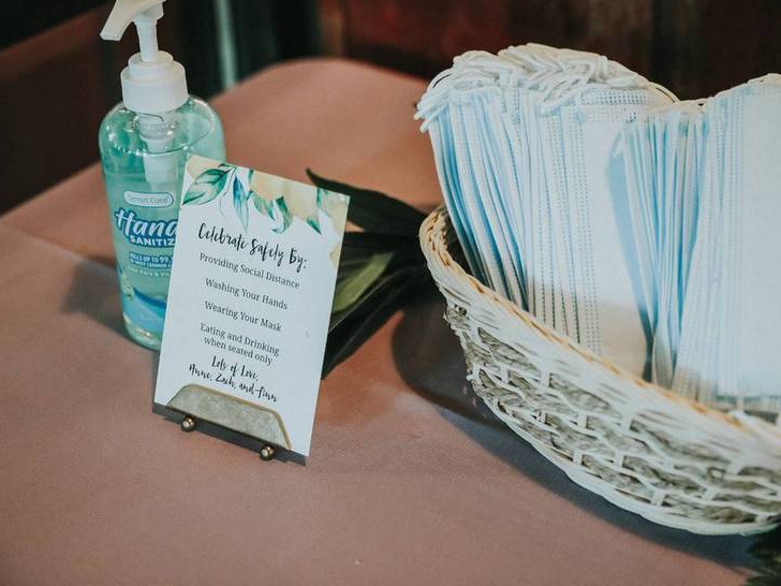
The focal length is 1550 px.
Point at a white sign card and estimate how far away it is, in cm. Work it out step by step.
Position in the image: (252, 292)
Endpoints: (250, 431), (252, 170)
Size in the image = sqrt((252 - 250)^2 + (431 - 170)^2) = 261 px
Real size ≈ 13.3 cm
Distance = focal length * real size / size in the image = 1550 * 13.3 / 261 = 79.0 cm
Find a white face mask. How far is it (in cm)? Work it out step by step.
Position in the image: (769, 244)
Endpoints: (763, 79), (772, 411)
Size in the image = sqrt((772 - 763)^2 + (411 - 79)^2) = 332 px
Real size ≈ 15.5 cm
Distance = focal length * real size / size in the image = 1550 * 15.5 / 332 = 72.4 cm
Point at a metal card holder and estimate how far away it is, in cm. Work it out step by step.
Position in the image: (231, 416)
Endpoints: (174, 396), (288, 437)
Size in the image = sqrt((288 - 174)^2 + (437 - 396)^2) = 121 px
Real size ≈ 6.3 cm
Distance = focal length * real size / size in the image = 1550 * 6.3 / 121 = 80.7 cm
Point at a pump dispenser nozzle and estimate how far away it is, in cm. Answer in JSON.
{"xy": [149, 62], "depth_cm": 79.1}
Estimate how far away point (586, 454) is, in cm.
75.2
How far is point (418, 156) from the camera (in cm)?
107.6
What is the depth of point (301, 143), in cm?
109.9
